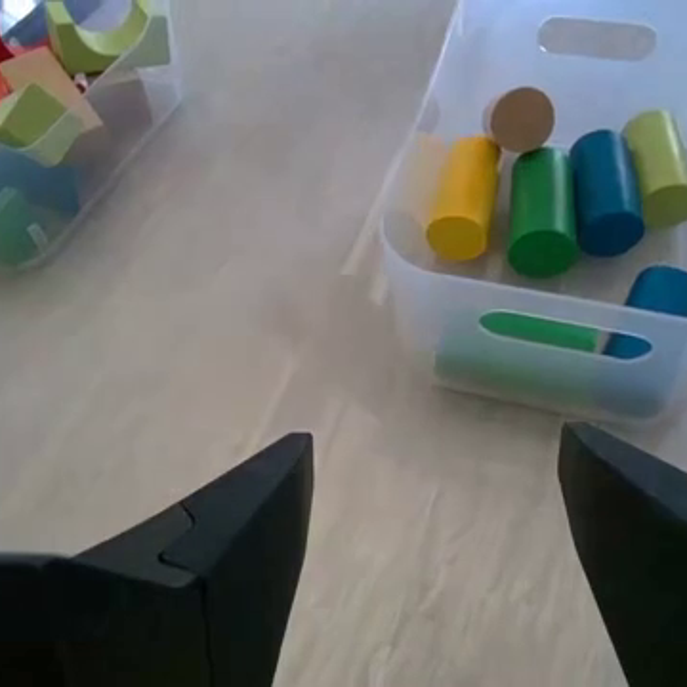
<question>Would the green cylinder at column 541, row 254 make it through a 4.7 cm-wide passage?
[A] Yes [B] No</question>
<answer>[A] Yes</answer>
<question>Width of the yellow cylinder at column 460, row 218 please.
[A] 4.9 cm [B] 2.7 cm</question>
<answer>[B] 2.7 cm</answer>
<question>What's the as-the-crow-flies distance from the blue cylinder at column 605, row 174 to the green cylinder at column 541, row 254?
[A] 3.6 cm [B] 5.3 cm</question>
<answer>[B] 5.3 cm</answer>
